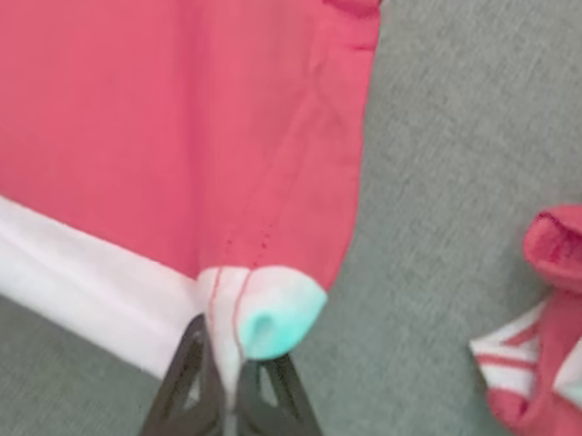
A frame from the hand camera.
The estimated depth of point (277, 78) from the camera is 6.3 inches.
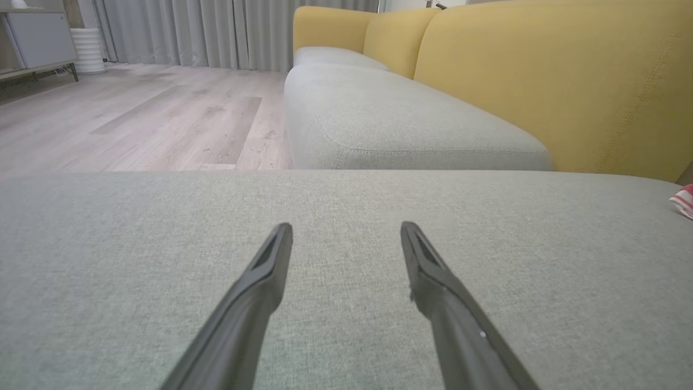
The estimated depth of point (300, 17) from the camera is 92.9 inches.
